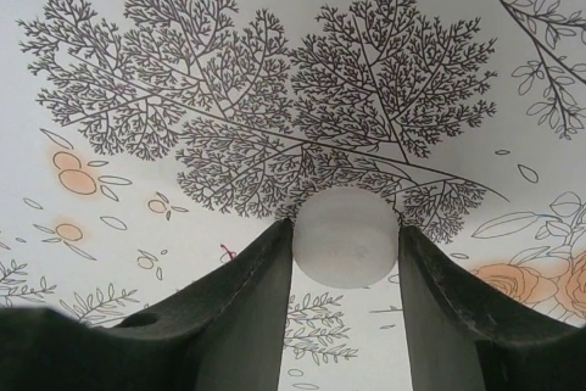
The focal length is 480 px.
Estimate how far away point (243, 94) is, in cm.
12.6
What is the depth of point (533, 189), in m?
0.141
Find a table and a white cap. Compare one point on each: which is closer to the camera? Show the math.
Table: at (568, 27), depth ≈ 11.2 cm
White cap: at (346, 235), depth ≈ 13.8 cm
Compare the depths: 11.2 < 13.8
Closer: table
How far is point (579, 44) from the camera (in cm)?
11.4
